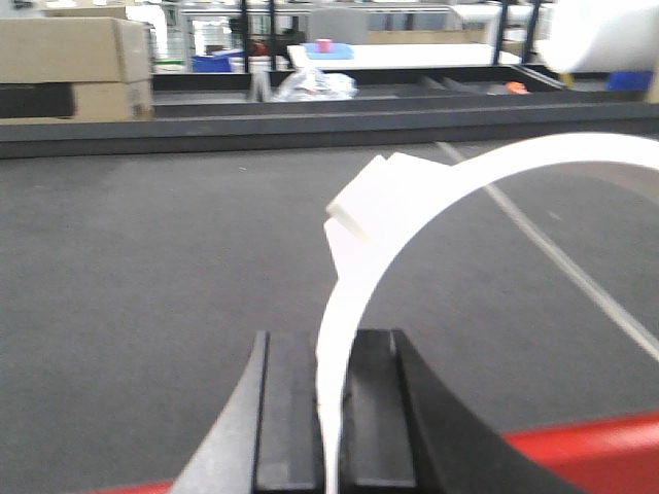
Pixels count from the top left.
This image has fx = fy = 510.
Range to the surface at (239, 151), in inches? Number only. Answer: 48
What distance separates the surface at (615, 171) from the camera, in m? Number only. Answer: 0.12
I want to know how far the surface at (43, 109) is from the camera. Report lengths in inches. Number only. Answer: 45
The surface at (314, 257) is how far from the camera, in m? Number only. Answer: 0.80
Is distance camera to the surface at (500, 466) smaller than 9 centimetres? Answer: Yes
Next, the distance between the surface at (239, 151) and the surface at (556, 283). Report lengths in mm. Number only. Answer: 761
